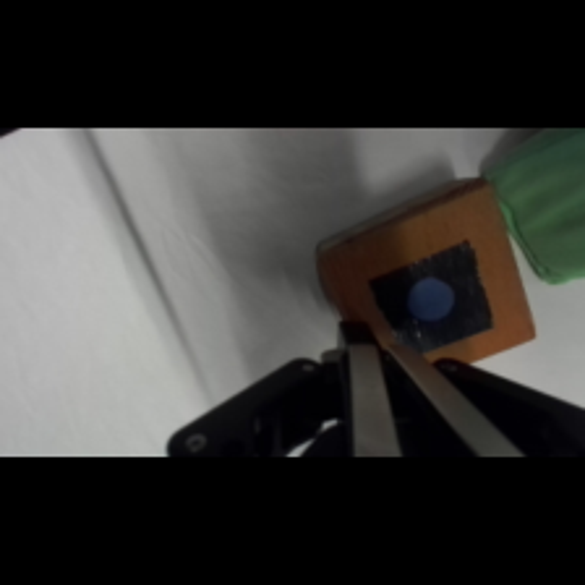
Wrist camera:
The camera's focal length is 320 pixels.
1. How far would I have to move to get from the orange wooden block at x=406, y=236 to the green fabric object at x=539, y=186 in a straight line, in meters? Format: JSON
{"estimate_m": 0.076}
